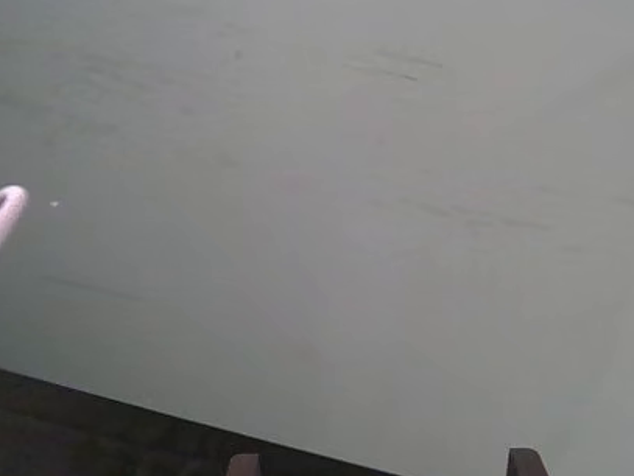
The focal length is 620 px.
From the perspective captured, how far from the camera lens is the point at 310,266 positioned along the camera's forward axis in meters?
0.696

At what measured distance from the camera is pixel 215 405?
747mm

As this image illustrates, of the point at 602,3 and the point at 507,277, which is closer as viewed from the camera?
the point at 602,3

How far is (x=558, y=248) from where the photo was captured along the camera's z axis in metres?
0.658

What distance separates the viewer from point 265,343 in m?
0.722

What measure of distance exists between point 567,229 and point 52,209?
0.580 meters

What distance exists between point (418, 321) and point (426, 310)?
0.051ft

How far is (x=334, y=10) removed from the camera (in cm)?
63.5

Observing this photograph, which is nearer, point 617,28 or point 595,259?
point 617,28

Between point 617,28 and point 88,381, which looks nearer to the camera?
point 617,28

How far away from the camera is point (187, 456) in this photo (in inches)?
14.50

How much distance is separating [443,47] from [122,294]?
17.97 inches

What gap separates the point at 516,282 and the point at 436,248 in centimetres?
9.6

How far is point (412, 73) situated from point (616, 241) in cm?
28.5

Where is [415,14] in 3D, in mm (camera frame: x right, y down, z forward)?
(101, -229, 625)

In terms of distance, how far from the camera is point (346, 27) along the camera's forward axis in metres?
0.637

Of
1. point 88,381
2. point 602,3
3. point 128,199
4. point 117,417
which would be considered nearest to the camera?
point 117,417

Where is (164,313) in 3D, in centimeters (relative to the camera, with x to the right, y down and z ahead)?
(-17.9, 8.9, 72.9)

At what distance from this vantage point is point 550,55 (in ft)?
2.021

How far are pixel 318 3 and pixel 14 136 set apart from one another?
373 millimetres

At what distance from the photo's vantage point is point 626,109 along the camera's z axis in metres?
0.618

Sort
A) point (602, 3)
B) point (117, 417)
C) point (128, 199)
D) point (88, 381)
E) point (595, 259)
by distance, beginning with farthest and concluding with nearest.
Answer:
point (88, 381) → point (128, 199) → point (595, 259) → point (602, 3) → point (117, 417)

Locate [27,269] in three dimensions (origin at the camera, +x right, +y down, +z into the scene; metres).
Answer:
(-0.342, 0.038, 0.738)
